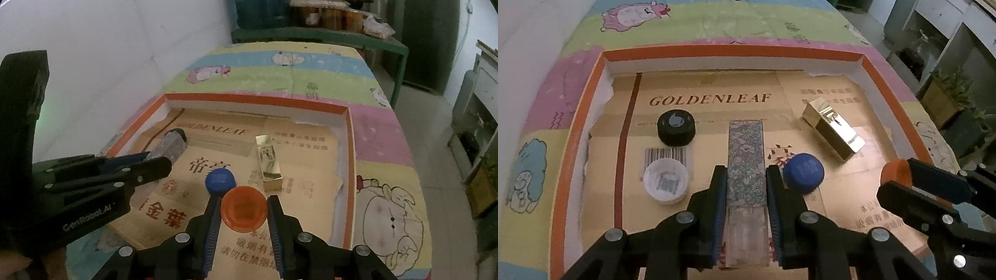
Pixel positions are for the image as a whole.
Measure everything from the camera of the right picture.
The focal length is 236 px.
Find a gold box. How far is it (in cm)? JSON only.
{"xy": [832, 129], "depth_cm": 18.7}
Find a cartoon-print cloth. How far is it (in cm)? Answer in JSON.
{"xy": [712, 5], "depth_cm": 36.2}
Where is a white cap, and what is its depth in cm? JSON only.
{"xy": [666, 181], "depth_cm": 15.1}
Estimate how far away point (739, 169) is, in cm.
11.7
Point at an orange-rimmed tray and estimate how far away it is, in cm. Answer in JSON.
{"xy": [732, 53], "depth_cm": 23.4}
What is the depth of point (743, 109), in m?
0.21
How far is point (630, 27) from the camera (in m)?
0.29
